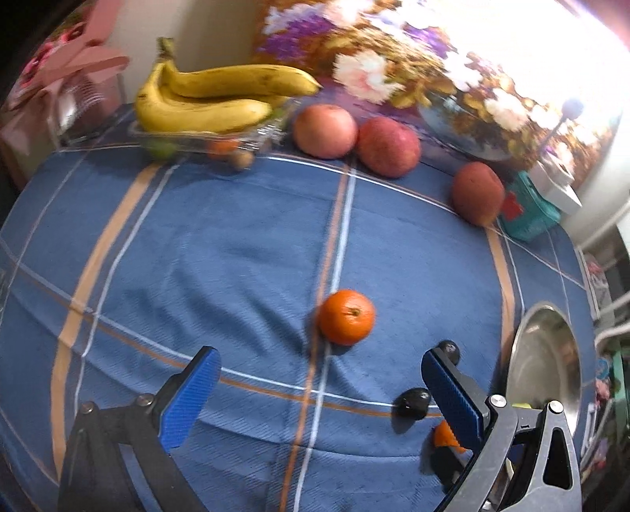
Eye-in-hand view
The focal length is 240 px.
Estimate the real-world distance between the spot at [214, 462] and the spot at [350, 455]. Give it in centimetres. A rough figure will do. My estimate is 10 cm.
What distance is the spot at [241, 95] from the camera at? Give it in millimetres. The spot at [241, 95] sits about 195 mm away.
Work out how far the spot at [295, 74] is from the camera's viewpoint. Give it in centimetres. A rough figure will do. 18 cm, roughly.
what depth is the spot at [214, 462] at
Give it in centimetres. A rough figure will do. About 12 cm from the camera.
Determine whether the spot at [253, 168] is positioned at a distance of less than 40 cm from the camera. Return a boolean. true
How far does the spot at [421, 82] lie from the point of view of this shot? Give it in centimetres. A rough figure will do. 21 cm from the camera.
